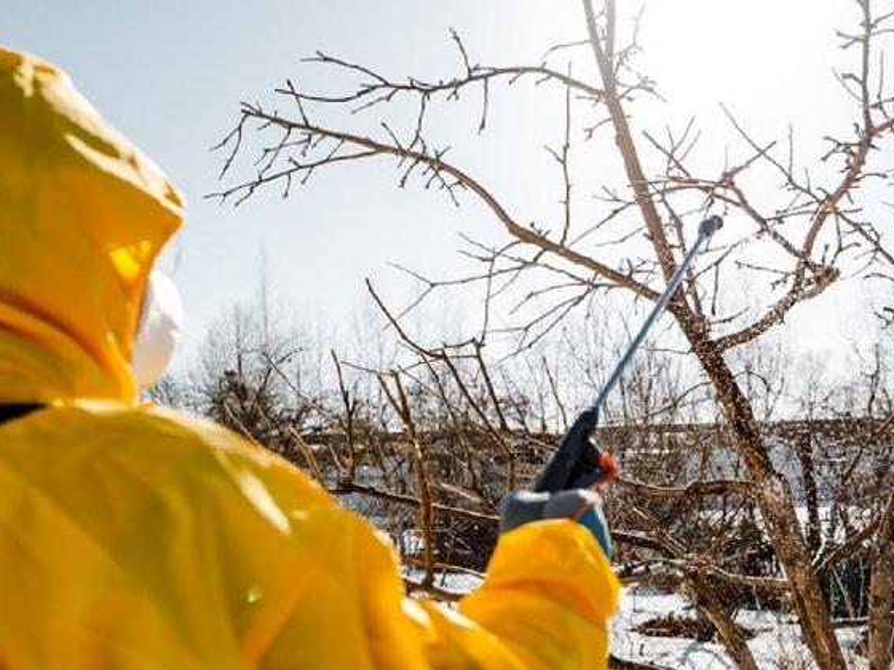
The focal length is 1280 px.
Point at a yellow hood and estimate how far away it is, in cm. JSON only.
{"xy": [7, 211], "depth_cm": 110.6}
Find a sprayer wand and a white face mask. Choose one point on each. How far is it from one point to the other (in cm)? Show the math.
Sprayer wand: pixel (577, 439), depth ≈ 159.3 cm
White face mask: pixel (157, 331), depth ≈ 125.9 cm
Gap in the image plane ≈ 49.9 cm
Depth gap = 159.3 - 125.9 = 33.4 cm
Total distance = √(gap in the image plane² + depth gap²) = √(49.9² + 33.4²) = 60.0 cm
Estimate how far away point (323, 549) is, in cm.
105.7
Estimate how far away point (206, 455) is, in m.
1.038
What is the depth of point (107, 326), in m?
1.158
